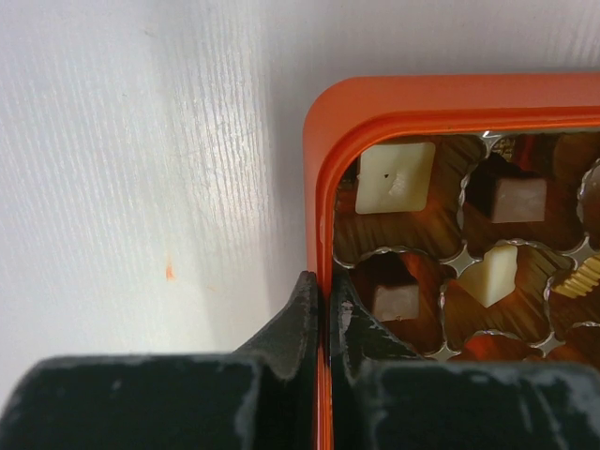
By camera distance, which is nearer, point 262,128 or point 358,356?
point 358,356

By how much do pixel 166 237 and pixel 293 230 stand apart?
0.190 ft

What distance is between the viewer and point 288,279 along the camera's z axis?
7.88 inches

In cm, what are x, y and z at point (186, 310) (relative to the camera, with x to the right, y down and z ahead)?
(-5.7, 4.3, 20.7)

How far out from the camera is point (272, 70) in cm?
15.8

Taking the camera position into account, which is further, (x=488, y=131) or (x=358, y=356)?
(x=488, y=131)

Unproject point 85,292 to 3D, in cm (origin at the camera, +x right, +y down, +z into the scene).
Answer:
(-10.2, 3.3, 20.2)

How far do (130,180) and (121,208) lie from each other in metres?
0.01

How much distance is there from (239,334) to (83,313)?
0.250 feet

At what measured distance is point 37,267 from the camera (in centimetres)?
19.5

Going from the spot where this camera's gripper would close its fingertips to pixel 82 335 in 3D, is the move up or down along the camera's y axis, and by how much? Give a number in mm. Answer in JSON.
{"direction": "down", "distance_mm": 37}

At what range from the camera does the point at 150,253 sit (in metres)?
0.19

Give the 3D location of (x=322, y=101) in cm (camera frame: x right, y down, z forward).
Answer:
(0.9, -4.6, 15.2)

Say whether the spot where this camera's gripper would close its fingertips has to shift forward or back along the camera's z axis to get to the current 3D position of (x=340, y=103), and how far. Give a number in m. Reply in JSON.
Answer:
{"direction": "back", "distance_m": 0.018}

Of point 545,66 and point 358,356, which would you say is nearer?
point 358,356

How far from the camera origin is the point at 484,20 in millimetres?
150

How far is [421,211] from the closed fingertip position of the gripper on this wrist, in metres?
0.05

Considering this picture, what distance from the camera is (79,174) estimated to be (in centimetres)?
17.6

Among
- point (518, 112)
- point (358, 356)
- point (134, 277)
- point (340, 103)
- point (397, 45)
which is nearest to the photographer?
point (358, 356)

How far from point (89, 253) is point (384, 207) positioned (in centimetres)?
13.5

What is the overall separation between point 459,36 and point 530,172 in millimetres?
59

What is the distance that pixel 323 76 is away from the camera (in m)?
0.16

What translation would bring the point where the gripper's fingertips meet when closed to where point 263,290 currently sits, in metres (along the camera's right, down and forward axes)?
(-0.027, 0.013, 0.054)

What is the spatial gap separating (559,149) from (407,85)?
2.58 inches

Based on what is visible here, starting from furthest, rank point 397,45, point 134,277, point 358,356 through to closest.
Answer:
point 134,277 > point 397,45 > point 358,356

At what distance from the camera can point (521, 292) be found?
0.556 feet

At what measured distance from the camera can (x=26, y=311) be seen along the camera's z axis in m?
0.21
